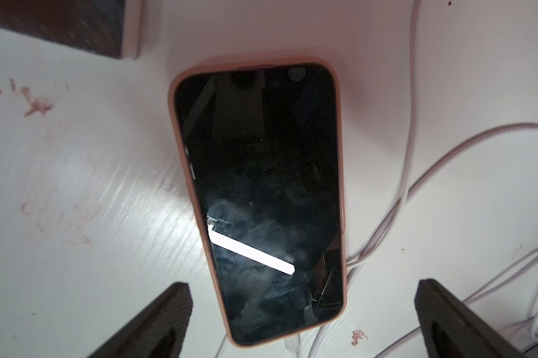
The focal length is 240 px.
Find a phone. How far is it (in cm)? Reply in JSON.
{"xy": [255, 117], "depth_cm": 11.0}
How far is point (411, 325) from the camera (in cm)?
20.0
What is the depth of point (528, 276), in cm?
22.1
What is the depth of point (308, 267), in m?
0.142
